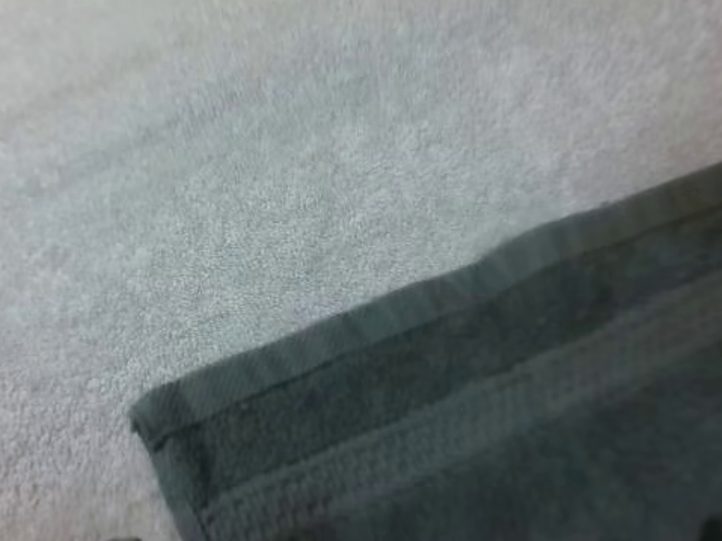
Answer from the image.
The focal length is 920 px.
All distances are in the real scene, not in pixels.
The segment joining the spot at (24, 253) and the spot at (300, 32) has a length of 131 millimeters.
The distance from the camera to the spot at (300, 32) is 357 millimeters.
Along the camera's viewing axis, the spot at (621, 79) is 359 millimeters out.
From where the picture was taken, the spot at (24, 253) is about 317 millimeters away.
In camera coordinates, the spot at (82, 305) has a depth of 311 millimeters.
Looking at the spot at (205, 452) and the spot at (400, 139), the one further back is the spot at (400, 139).
